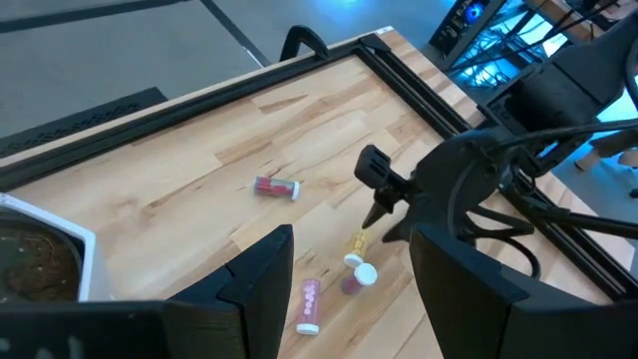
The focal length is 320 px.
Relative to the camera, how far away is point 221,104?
52.7 cm

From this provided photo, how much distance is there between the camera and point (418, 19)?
8.686ft

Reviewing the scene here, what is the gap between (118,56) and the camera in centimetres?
152.1

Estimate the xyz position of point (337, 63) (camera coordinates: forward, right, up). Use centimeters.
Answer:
(68.8, 3.2, 25.5)

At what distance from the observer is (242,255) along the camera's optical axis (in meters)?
0.080

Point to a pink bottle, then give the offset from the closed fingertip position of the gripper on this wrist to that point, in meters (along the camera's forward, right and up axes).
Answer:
[310, 306], offset (0.294, -0.025, -0.136)

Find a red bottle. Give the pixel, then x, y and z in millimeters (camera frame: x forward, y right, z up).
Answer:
(276, 186), at (468, -66, -6)

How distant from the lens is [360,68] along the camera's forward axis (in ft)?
2.308

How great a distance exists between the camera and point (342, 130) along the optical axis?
23.30 inches

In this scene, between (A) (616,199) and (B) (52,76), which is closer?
(B) (52,76)

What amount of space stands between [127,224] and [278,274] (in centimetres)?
38.4

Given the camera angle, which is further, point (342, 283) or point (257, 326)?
point (342, 283)

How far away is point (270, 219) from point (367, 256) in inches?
5.97

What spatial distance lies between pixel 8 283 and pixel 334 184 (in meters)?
0.389

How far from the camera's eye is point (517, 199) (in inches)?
24.84

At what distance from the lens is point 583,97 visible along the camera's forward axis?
0.884 ft

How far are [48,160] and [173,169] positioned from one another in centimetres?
13.8

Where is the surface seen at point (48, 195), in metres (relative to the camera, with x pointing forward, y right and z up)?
(0.377, -0.324, -0.016)

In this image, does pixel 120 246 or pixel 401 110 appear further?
pixel 401 110
